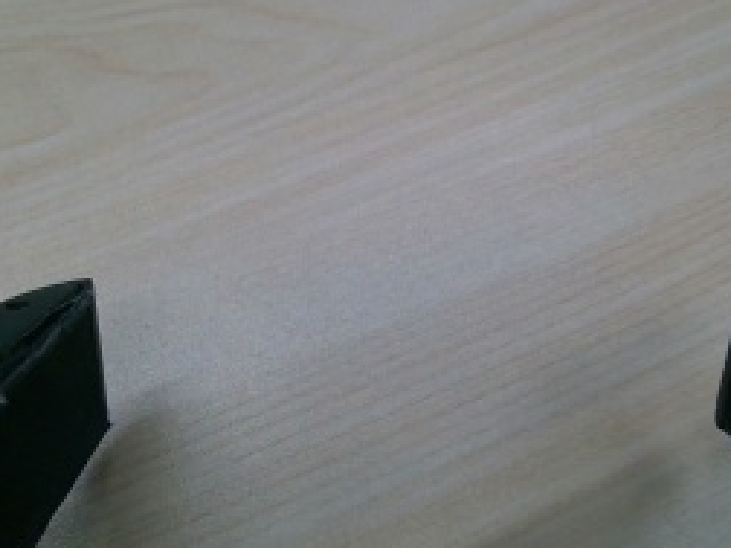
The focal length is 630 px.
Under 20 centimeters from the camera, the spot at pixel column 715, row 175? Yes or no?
Yes.
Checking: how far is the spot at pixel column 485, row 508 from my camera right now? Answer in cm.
Close to 10.1 centimeters.
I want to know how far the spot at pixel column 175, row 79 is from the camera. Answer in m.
Depth: 0.140 meters.
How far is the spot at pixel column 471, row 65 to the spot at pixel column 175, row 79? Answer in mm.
Around 68 millimeters.
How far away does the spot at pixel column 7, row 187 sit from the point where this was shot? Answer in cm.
About 12.4 centimeters from the camera.
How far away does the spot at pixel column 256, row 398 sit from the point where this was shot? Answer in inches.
Roughly 4.2 inches from the viewpoint.
